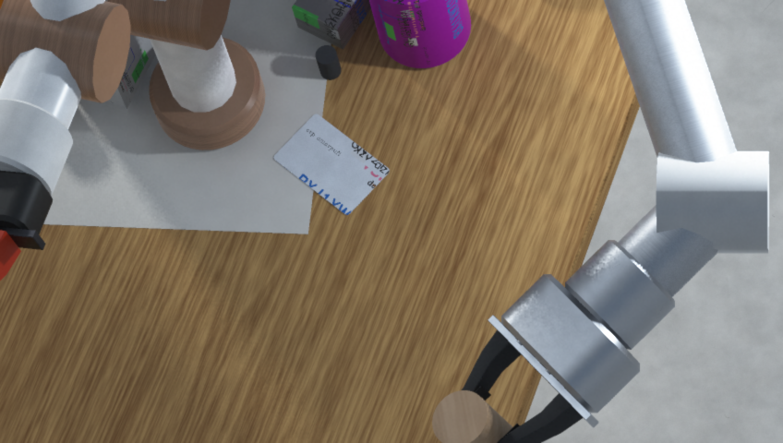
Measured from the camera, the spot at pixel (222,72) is 2.46 meters away.
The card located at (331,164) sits 2.49 meters from the camera.
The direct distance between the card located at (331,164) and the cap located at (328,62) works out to 0.09 meters.
